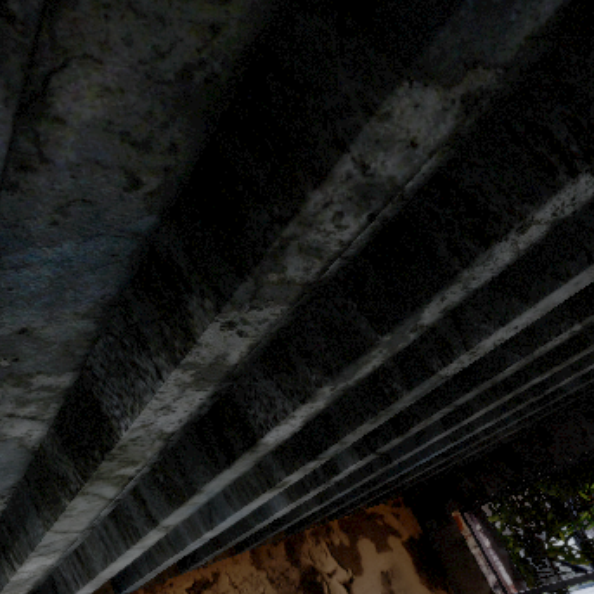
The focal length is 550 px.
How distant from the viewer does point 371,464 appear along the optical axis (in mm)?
3392

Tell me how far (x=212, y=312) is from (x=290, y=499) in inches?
99.7

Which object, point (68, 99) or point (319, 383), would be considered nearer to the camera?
point (68, 99)

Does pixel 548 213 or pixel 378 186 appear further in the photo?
pixel 548 213

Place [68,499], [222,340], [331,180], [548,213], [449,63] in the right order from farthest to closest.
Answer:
[68,499] → [548,213] → [222,340] → [331,180] → [449,63]

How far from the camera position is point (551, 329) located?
6.87 feet

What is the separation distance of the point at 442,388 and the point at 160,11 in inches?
81.8

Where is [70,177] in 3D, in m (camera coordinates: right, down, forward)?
(-0.31, -0.16, 0.72)

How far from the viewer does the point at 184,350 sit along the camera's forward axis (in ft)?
3.12

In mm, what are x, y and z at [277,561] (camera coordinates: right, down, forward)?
(-190, 2258, 4749)

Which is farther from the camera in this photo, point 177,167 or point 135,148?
point 177,167

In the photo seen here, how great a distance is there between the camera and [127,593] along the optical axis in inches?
152

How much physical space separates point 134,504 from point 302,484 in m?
1.09

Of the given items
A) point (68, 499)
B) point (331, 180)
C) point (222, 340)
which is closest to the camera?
point (331, 180)

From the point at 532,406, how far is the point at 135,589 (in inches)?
118

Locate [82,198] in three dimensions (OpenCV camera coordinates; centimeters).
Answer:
(-31, -14, 76)

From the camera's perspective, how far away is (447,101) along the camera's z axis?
674mm

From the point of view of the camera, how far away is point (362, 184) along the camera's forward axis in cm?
74

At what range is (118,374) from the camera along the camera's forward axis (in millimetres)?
1100

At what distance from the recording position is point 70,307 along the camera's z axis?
3.18 feet

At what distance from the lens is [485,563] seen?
5478 millimetres

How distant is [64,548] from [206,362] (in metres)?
1.30

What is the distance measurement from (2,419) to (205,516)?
5.98 feet
